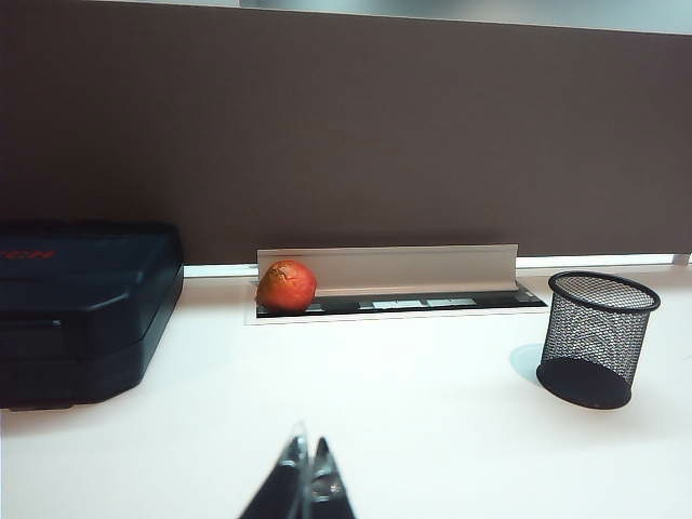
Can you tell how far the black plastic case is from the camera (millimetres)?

390

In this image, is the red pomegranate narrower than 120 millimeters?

yes

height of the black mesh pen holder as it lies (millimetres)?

97

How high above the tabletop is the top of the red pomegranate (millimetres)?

49

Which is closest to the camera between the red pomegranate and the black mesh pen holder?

black mesh pen holder

